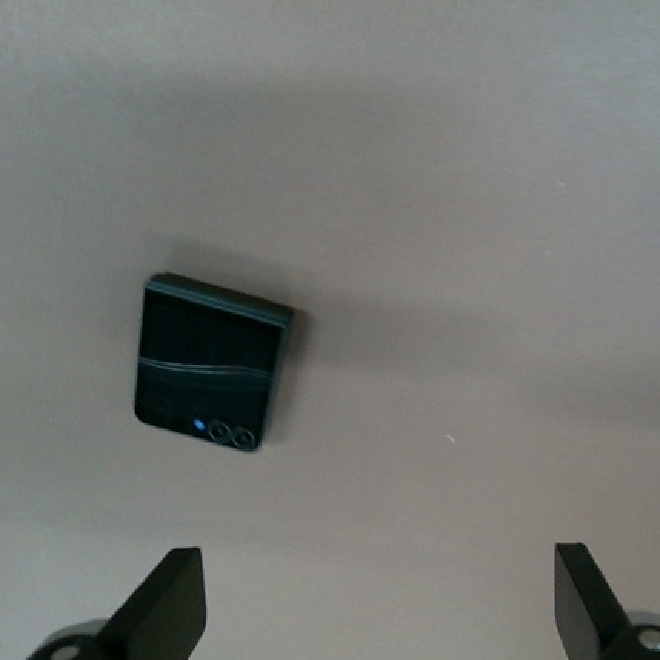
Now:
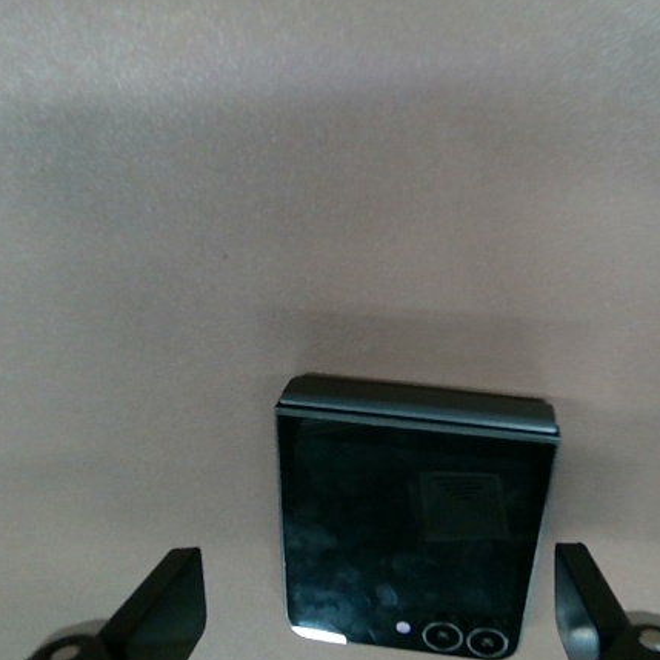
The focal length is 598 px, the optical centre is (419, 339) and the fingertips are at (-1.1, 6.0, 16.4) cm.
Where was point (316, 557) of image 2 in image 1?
[156, 375]
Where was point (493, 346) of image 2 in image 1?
[266, 274]
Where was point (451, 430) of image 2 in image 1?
[235, 311]
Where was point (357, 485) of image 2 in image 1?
[183, 334]
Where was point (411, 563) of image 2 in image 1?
[208, 385]
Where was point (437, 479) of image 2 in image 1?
[225, 337]
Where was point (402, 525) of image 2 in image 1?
[204, 360]
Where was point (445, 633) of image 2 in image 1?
[221, 430]
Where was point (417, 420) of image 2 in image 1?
[220, 304]
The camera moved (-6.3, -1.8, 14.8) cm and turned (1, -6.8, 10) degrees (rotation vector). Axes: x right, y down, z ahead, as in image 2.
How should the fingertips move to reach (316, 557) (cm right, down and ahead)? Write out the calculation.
Same point in image 1: (156, 375)
Lens distortion: small
Corrected for the turn = (156, 375) rotated by (-1, 6.8, -10) degrees = (247, 421)
Shift in y = 421 - 557 = -136 px
Pixels from centre = 421 - 339 = 82 px
Depth = (focal length * move down - pixels from centre * move ahead) / shift = (598 * (-1.8) - 82 * 14.8) / (-136) = (-1076.4 - 1213.6) / (-136) = -2290 / (-136) = 16.8 cm
Right of the camera = (x - centre x) * depth / focal length = (316 - 419) * 16.8 / 598 = -2.9 cm
Down from the camera = (y - centre y) * depth / focal length = (557 - 339) * 16.8 / 598 = 6.1 cm
Offset = (right, down, depth) - fingertips = (-2.9, 6.1, 16.8) - (-1.1, 6.0, 16.4) = (-1.8, 0.1, 0.4) cm
Between the fingers? yes
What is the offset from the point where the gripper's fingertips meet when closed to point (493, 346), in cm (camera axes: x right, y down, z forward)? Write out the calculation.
Same point in image 1: (266, 274)
Lens distortion: small
Corrected for the turn = (266, 274) rotated by (-1, 6.8, -10) degrees = (332, 307)
Shift in x = 332 - 493 = -161 px
Pixels from centre = 332 - 419 = -87 px
Depth = (focal length * move right - pixels from centre * move ahead) / shift = (598 * (-6.3) - (-87) * 14.8) / (-161) = (-3767.4 - (-1287.6)) / (-161) = -2479.8 / (-161) = 15.4 cm
Right of the camera = (x - centre x) * depth / focal length = (493 - 419) * 15.4 / 598 = 1.9 cm
Down from the camera = (y - centre y) * depth / focal length = (346 - 339) * 15.4 / 598 = 0.2 cm
Offset = (right, down, depth) - fingertips = (1.9, 0.2, 15.4) - (-1.1, 6.0, 16.4) = (3.0, -5.8, -1.0) cm
Between the fingers? no
